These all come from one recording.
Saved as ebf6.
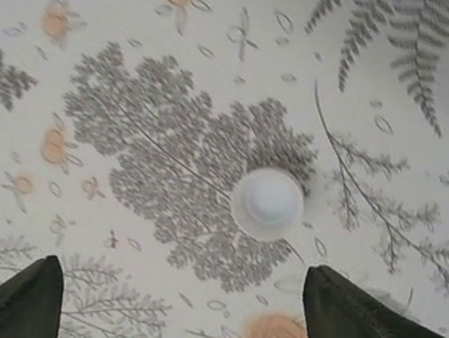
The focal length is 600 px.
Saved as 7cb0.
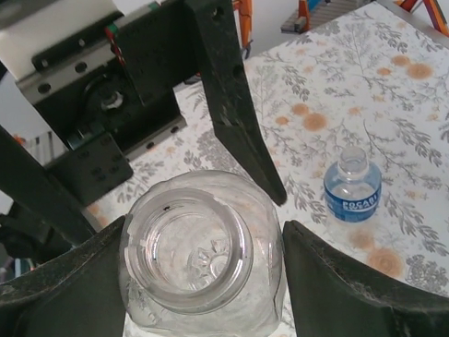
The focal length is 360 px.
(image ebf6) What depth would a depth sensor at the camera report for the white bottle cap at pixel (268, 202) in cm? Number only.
26.6
